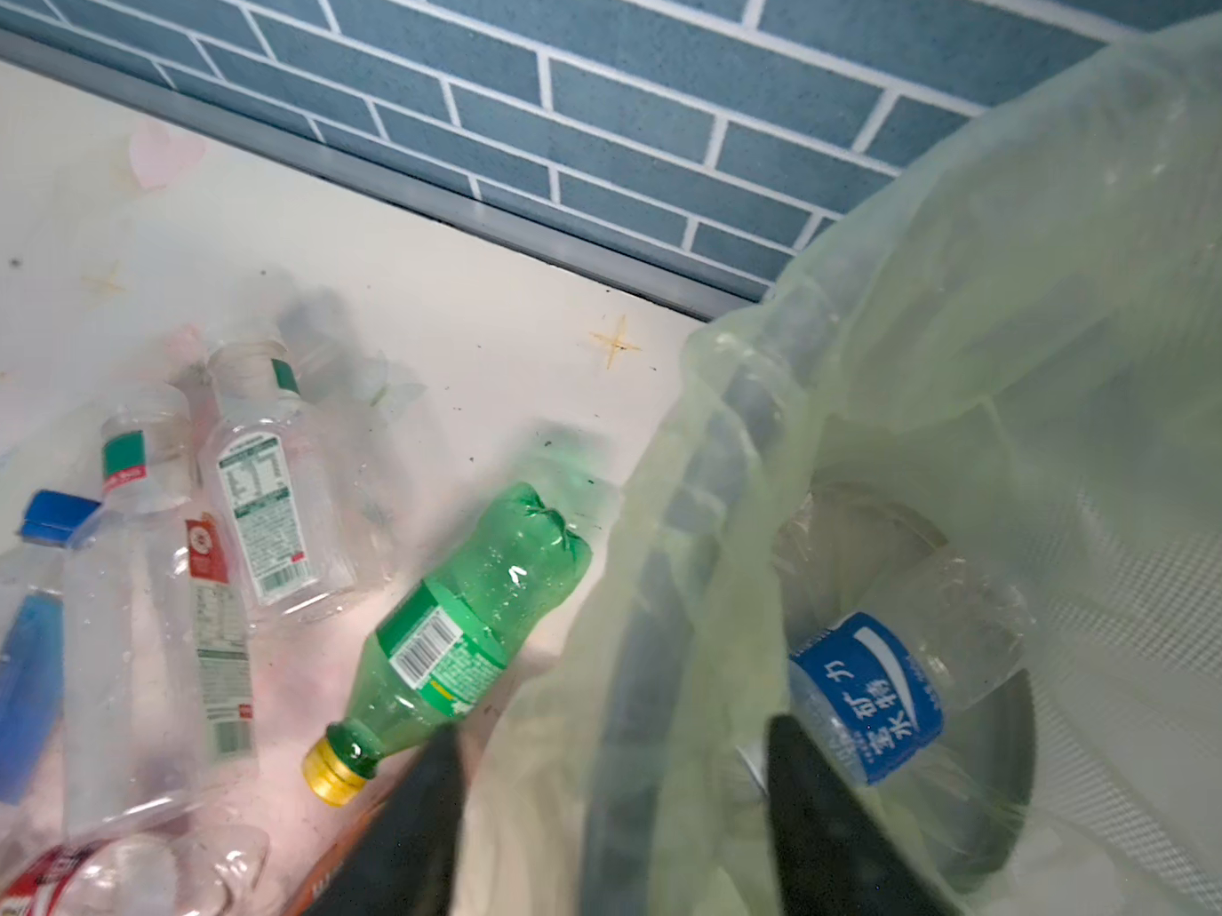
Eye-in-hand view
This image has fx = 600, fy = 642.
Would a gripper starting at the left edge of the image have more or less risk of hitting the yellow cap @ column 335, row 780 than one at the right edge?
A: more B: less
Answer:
A
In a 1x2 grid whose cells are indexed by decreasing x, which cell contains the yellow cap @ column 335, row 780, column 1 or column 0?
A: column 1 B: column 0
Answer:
A
